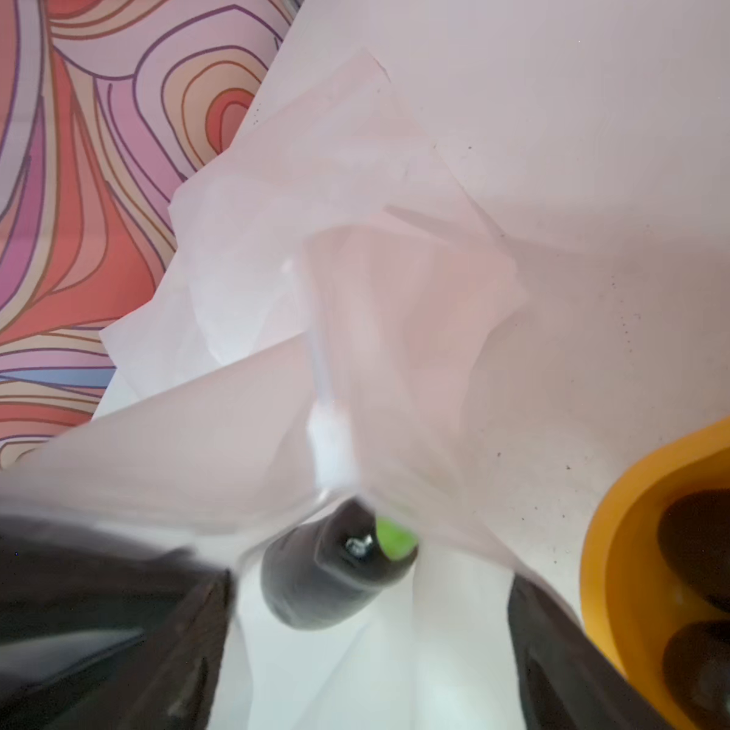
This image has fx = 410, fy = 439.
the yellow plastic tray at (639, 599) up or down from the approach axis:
down
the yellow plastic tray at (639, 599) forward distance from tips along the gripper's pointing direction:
5 centimeters
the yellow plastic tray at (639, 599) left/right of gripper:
right
